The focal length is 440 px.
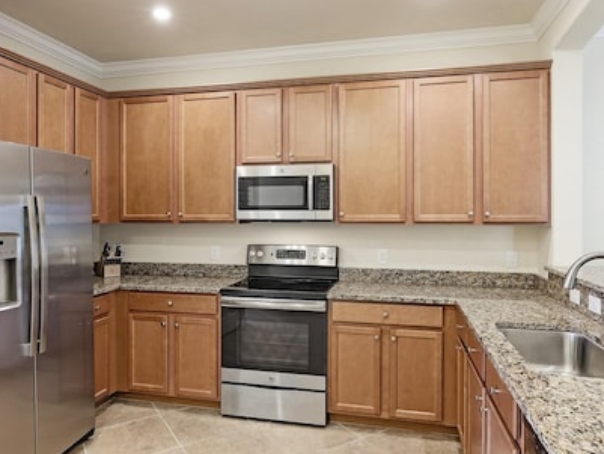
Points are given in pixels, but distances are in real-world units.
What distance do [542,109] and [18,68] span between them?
3362mm

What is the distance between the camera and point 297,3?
9.02 feet

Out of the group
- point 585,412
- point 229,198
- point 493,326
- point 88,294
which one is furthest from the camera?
point 229,198

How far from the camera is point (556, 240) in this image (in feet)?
9.57

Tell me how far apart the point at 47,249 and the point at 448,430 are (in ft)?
8.87

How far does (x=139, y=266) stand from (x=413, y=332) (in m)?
2.42

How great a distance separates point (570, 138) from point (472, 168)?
0.61 m

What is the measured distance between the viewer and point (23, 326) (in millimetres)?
2250

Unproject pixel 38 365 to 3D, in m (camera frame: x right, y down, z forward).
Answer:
(-1.41, 0.74, 2.35)

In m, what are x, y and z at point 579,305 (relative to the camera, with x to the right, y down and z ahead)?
(1.48, 0.42, 2.40)

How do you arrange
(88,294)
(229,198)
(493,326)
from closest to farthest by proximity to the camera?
(493,326)
(88,294)
(229,198)

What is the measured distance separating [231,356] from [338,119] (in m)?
1.87

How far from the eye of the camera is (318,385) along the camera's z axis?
9.87ft

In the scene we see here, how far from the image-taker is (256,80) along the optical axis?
11.6 feet

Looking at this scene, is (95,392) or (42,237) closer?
(42,237)

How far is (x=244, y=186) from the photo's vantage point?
132 inches

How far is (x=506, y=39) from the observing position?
125 inches

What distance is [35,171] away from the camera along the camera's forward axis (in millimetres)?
2338

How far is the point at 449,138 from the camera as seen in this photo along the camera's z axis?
3090mm

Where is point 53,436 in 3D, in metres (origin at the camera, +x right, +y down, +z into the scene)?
(-1.39, 1.17, 2.48)

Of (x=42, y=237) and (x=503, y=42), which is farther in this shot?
(x=503, y=42)

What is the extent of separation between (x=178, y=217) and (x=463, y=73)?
237 cm

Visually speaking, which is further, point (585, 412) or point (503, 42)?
point (503, 42)
